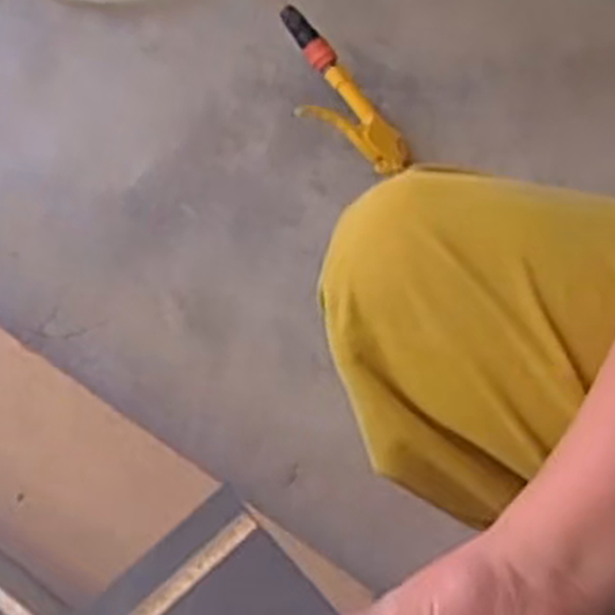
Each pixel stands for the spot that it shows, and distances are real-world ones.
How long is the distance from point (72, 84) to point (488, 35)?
460mm

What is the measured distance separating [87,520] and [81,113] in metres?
0.482

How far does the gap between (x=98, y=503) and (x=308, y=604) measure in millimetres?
348

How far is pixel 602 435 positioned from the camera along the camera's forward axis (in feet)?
1.678

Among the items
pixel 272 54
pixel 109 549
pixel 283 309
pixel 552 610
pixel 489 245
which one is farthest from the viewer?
pixel 272 54

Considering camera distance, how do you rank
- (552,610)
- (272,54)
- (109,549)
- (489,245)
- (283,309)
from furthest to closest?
(272,54) → (283,309) → (109,549) → (489,245) → (552,610)

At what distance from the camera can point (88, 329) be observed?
39.77 inches

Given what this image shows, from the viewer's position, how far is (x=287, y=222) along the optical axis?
3.392ft

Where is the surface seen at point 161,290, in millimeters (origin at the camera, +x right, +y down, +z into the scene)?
(-143, -17, 1019)

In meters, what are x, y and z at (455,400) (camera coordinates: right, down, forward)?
(0.081, 0.050, 0.583)

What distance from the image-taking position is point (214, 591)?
0.529m

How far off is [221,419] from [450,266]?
455 millimetres

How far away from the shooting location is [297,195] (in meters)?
1.043

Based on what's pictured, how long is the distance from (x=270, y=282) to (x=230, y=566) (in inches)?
19.93

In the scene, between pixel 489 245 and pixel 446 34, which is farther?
pixel 446 34

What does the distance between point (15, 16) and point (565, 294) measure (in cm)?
83.6

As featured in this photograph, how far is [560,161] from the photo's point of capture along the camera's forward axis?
3.361 feet

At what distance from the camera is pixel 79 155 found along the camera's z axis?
1.103 metres

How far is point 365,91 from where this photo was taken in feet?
3.605

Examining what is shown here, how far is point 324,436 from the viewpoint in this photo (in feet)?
3.218

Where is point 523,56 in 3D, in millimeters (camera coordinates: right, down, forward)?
(227, -264, 1076)

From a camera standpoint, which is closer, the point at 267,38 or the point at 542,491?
the point at 542,491

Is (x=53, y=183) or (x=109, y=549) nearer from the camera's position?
(x=109, y=549)
